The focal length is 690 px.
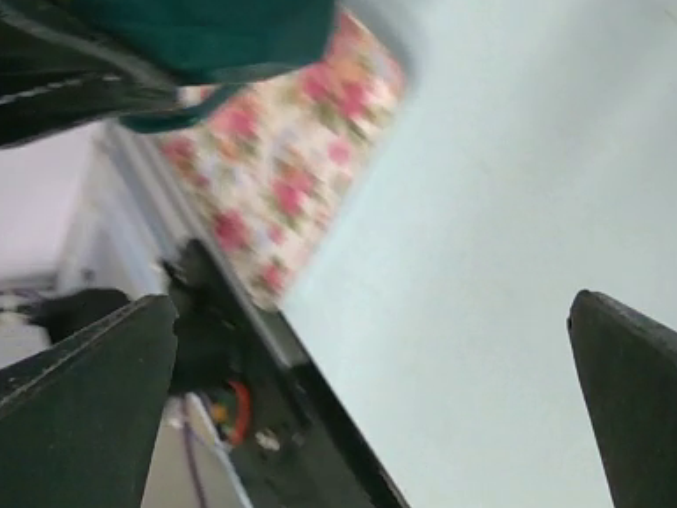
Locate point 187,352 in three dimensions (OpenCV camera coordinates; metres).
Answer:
(-0.110, 0.072, 0.514)

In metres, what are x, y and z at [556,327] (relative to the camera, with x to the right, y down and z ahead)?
(0.110, 0.037, 0.343)

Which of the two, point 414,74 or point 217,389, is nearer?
point 414,74

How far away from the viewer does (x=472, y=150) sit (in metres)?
0.376

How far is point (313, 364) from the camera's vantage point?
518 millimetres

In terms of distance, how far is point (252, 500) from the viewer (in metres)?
0.548

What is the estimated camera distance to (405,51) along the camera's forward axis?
0.408 metres

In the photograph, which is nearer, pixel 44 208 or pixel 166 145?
pixel 166 145

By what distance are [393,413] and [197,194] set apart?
25.5 cm

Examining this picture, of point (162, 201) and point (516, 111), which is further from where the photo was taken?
point (162, 201)

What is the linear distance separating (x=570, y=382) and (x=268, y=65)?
0.689ft

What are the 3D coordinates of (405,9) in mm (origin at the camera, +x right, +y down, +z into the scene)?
(40, -147, 406)

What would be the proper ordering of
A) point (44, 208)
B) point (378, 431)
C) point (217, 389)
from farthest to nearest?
point (44, 208), point (217, 389), point (378, 431)

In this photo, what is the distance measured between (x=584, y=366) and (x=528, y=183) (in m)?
0.222

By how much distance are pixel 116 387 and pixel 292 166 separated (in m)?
0.379

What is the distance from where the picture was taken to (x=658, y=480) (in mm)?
104

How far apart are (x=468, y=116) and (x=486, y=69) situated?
0.090 ft

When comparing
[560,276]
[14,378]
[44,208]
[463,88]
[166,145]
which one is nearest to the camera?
[14,378]

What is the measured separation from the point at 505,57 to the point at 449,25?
0.044 meters

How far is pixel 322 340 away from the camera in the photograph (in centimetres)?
48.0

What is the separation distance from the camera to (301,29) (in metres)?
0.291

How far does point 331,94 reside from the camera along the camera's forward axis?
456mm

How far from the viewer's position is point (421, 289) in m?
0.409
